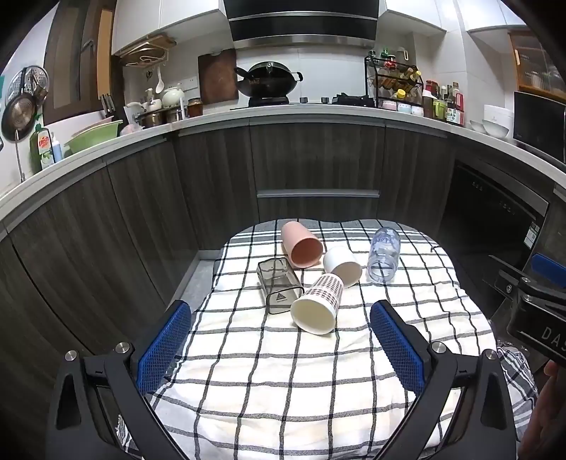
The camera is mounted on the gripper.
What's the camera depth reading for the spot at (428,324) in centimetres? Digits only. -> 30.7
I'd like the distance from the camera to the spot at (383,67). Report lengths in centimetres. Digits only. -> 87.5
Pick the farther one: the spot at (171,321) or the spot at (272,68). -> spot at (272,68)
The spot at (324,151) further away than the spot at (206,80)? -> no
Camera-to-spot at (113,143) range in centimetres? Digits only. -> 48.8
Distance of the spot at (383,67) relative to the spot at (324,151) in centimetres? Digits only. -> 76.5
